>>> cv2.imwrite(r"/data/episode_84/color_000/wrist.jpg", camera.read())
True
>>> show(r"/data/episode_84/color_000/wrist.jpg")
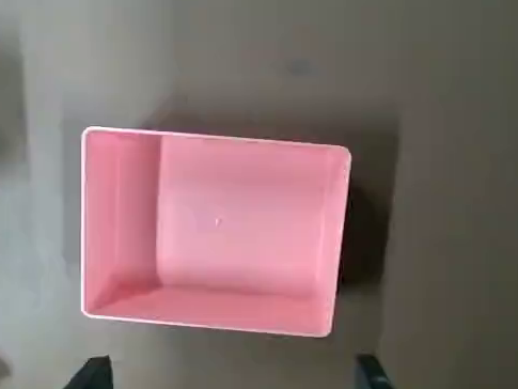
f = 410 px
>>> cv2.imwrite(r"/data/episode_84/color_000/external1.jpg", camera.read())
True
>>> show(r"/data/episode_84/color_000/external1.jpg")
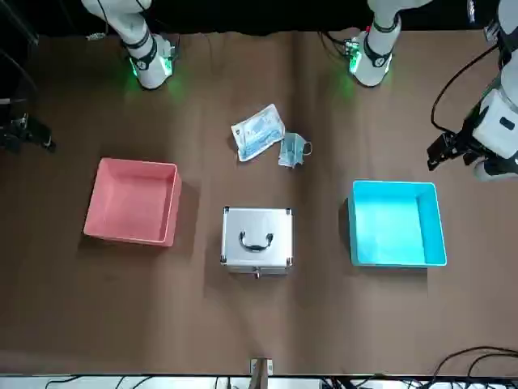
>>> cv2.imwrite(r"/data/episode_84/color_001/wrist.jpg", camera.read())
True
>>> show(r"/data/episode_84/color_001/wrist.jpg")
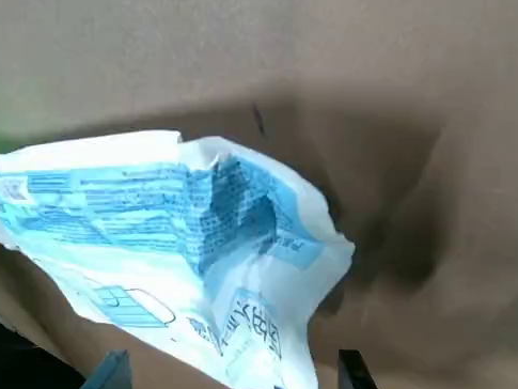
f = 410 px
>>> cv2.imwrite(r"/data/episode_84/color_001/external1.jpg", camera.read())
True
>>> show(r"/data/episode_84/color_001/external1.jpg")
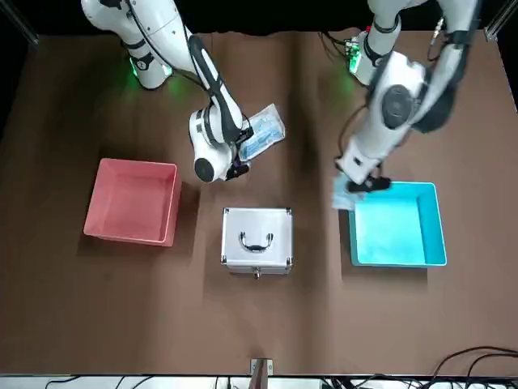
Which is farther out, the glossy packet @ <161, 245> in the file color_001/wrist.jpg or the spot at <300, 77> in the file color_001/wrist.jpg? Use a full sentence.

Of the glossy packet @ <161, 245> in the file color_001/wrist.jpg and the spot at <300, 77> in the file color_001/wrist.jpg, the one sitting further away is the glossy packet @ <161, 245> in the file color_001/wrist.jpg.

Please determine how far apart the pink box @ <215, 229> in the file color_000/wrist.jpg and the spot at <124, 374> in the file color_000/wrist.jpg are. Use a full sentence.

A straight line from the pink box @ <215, 229> in the file color_000/wrist.jpg to the spot at <124, 374> in the file color_000/wrist.jpg would be 0.282 m long.

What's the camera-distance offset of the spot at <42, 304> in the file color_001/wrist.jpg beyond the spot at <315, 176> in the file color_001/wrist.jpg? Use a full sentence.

The depth offset of the spot at <42, 304> in the file color_001/wrist.jpg relative to the spot at <315, 176> in the file color_001/wrist.jpg is 0.267 m.

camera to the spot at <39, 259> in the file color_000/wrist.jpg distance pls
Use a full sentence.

Judging by eye, the spot at <39, 259> in the file color_000/wrist.jpg is 0.621 m from the camera.

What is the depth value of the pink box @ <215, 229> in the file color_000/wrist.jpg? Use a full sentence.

From the lens, the pink box @ <215, 229> in the file color_000/wrist.jpg is about 0.602 m away.

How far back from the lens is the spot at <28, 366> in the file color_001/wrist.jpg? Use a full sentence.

Looking through the camera, the spot at <28, 366> in the file color_001/wrist.jpg is about 0.580 m away.

